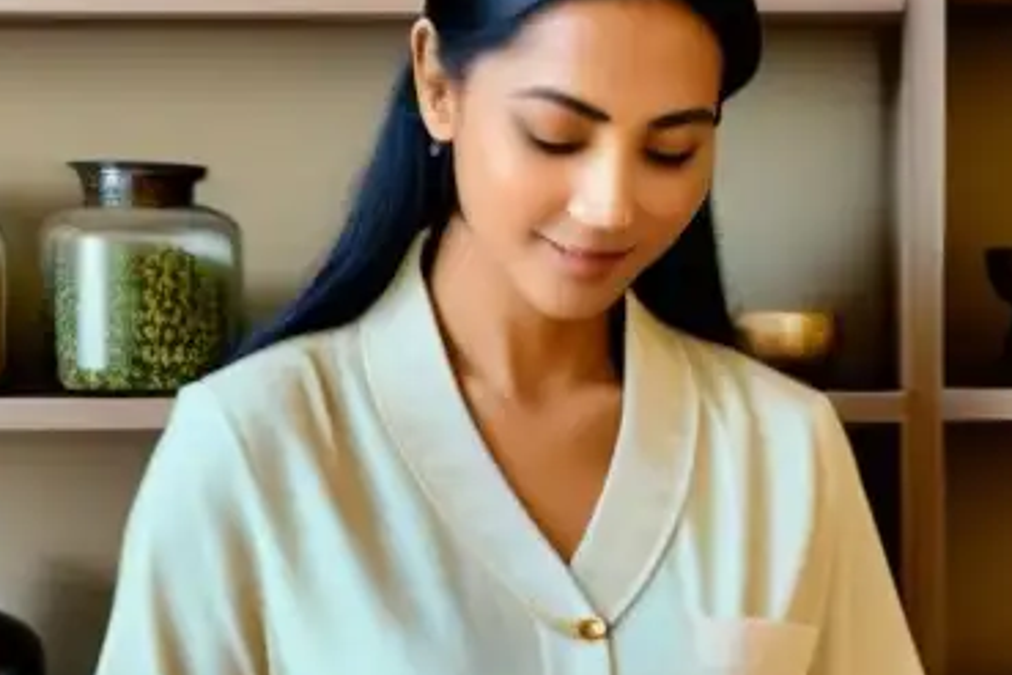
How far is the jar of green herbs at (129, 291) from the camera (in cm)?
243.8
